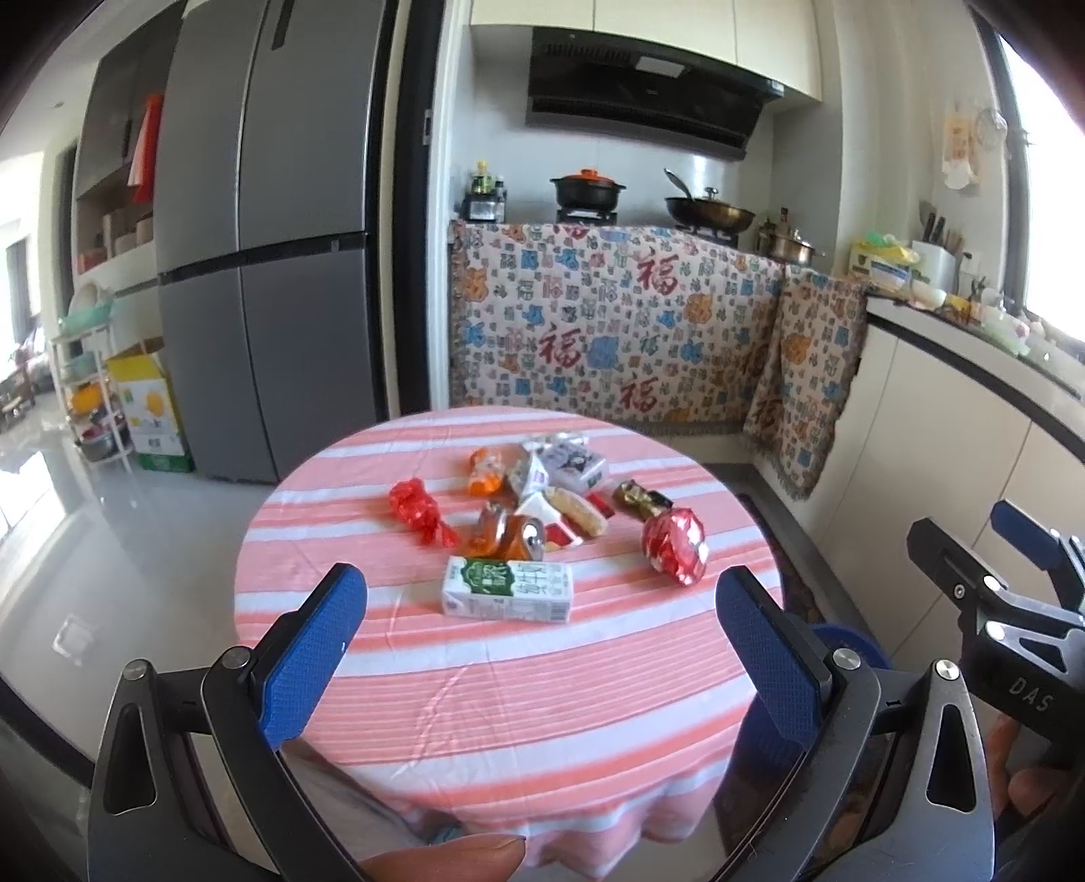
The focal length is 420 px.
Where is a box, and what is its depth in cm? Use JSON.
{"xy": [480, 589], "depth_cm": 35.6}
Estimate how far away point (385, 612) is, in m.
0.354
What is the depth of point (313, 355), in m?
0.994
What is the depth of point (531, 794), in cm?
22.0
